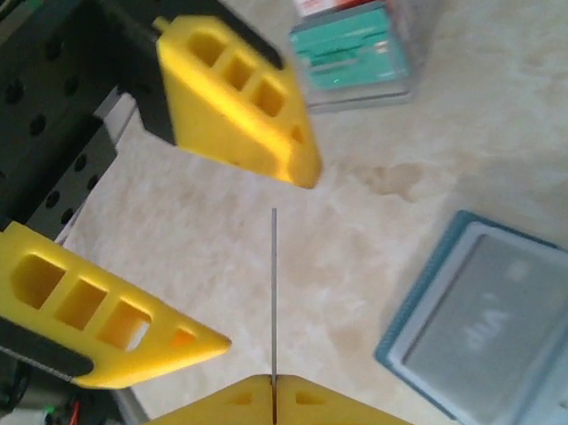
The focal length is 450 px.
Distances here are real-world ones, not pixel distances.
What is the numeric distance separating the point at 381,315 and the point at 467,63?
0.600ft

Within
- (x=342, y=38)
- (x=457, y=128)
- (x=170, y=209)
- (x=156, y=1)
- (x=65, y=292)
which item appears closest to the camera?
(x=65, y=292)

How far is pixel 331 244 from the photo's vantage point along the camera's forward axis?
1.091 ft

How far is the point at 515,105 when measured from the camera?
0.28 meters

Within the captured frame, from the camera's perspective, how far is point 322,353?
30.0 cm

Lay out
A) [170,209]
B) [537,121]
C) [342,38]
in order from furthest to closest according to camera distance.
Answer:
[170,209]
[342,38]
[537,121]

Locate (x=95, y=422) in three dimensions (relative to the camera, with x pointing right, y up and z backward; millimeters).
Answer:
(-190, -211, -433)

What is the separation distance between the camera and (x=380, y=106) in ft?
1.16

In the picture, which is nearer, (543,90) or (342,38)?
(543,90)

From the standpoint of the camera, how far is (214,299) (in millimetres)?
396

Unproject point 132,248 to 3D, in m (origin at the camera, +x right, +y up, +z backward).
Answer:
(-0.183, -0.044, -0.534)

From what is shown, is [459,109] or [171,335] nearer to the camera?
[171,335]

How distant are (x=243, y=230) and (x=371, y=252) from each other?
14.1 cm

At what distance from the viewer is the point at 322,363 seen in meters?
0.30

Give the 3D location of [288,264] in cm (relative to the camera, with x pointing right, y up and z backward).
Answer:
(0.3, -4.1, -35.4)

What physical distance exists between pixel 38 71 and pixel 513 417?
0.769 ft

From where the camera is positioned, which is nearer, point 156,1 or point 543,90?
point 156,1

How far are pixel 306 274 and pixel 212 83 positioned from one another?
0.741ft

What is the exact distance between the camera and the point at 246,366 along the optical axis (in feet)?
1.12

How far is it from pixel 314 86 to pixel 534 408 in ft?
1.01

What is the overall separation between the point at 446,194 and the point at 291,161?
0.18 meters

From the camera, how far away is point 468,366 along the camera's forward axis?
8.87 inches

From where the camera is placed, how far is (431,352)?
0.24 meters
